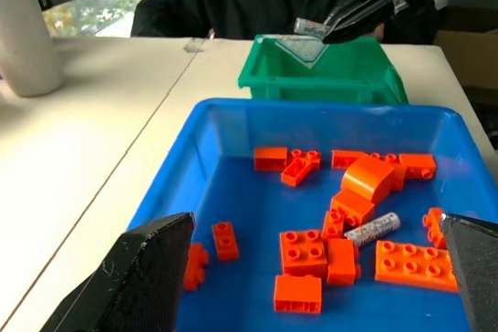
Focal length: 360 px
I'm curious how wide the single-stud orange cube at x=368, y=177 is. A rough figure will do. 4 centimetres
